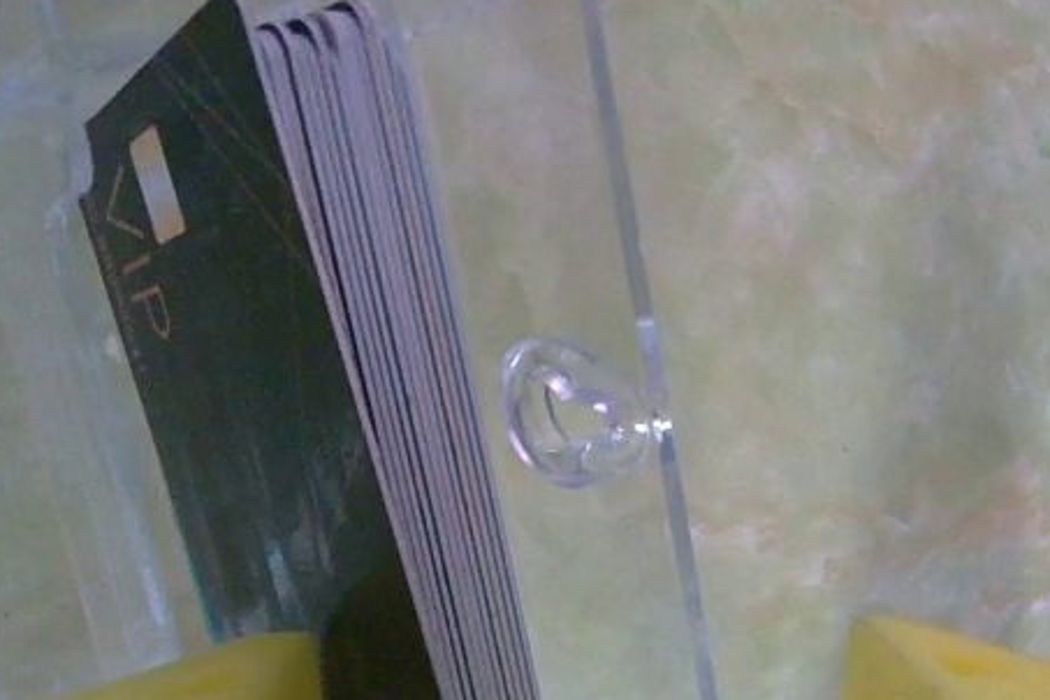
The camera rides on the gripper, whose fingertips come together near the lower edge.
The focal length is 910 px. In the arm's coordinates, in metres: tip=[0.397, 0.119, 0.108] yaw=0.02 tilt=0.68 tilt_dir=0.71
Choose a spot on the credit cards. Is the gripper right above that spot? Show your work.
Credit cards: pixel (263, 409)
Spot straight below the gripper: (315, 499)
Gap right in the image: about -0.029 m
Gap up in the image: about 0.029 m
Image right, in the arm's axes = (cos(yaw), sin(yaw)) = (cos(0.02), sin(0.02)) = (1.000, 0.020)
Image up, in the arm's axes = (-sin(yaw), cos(yaw)) = (-0.020, 1.000)
Move = gap right * image right + gap up * image up = -0.029 * (1.000, 0.020) + 0.029 * (-0.020, 1.000) = (-0.030, 0.028) m
New position = tip + move = (0.397, 0.119) + (-0.030, 0.028) = (0.367, 0.147) m
Length of the move = sqrt((-0.030)^2 + 0.028^2) = 0.041 m
Lined up (within 0.02 m)? 0.041 >= 0.02, so no
